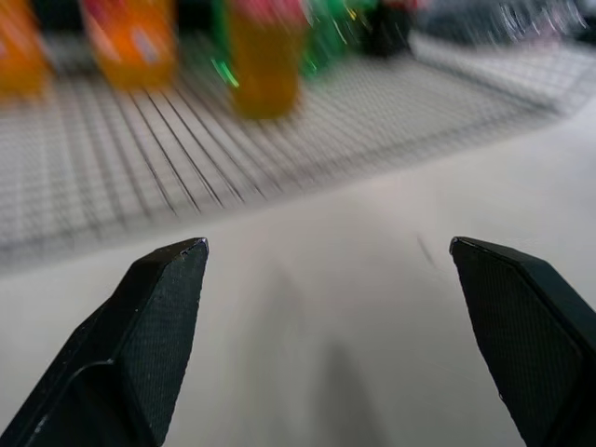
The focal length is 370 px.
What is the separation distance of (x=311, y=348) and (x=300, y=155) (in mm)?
145

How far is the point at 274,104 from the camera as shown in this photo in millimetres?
274

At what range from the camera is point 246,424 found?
0.110 meters

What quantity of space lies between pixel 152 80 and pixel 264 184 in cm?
16.3

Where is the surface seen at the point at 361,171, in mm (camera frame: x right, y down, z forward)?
(40, -34, 234)

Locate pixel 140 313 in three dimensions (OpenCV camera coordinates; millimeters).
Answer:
(-28, 16, 64)

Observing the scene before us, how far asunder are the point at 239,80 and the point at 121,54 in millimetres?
96

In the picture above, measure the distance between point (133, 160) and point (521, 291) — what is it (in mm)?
215

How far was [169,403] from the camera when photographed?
0.074 metres

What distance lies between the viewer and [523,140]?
285mm

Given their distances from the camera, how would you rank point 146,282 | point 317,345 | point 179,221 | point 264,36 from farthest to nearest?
1. point 264,36
2. point 179,221
3. point 317,345
4. point 146,282

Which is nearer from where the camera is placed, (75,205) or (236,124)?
(75,205)

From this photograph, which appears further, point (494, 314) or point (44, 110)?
point (44, 110)

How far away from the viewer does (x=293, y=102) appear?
28.6 cm

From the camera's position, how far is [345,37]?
404mm

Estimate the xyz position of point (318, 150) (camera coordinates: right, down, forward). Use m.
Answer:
(0.014, -0.051, 0.253)

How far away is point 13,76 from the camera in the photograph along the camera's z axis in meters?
0.259

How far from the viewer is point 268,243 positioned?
0.577 ft

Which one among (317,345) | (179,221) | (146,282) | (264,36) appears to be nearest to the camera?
(146,282)

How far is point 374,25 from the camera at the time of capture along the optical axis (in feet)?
1.330

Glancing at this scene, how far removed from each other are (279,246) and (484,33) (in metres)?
0.502

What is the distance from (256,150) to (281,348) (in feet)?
0.490

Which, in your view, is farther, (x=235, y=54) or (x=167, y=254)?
(x=235, y=54)
